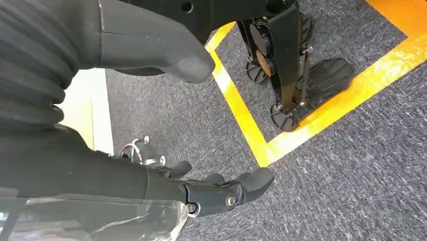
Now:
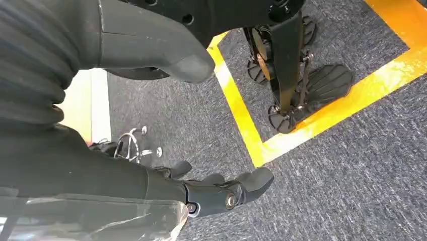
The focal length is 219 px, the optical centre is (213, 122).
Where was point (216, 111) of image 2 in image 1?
[218, 115]
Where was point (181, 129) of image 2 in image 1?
[183, 136]
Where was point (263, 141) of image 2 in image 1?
[267, 141]
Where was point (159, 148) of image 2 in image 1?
[162, 157]
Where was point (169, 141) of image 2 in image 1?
[172, 149]
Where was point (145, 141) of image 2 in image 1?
[148, 151]
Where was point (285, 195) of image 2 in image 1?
[294, 194]
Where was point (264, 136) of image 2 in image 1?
[267, 136]
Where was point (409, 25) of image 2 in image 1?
[405, 14]
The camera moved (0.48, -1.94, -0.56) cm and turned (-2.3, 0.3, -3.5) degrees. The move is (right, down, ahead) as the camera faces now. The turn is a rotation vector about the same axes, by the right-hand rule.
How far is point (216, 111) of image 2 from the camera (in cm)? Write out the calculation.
In image 1: (218, 115)
Lens distortion: small
With the camera's turn undone = (218, 115) rotated by (2.3, -0.3, 3.5) degrees = (218, 106)
Disparity in y = 106 - 111 = -5 px, too small to triangulate
Depth by eye ≈ 96.3 cm
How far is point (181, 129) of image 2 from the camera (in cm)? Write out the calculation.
In image 1: (183, 136)
Lens distortion: small
With the camera's turn undone = (183, 136) rotated by (2.3, -0.3, 3.5) degrees = (181, 125)
Disparity in y = 125 - 129 = -4 px, too small to triangulate
Depth by eye ≈ 110.6 cm
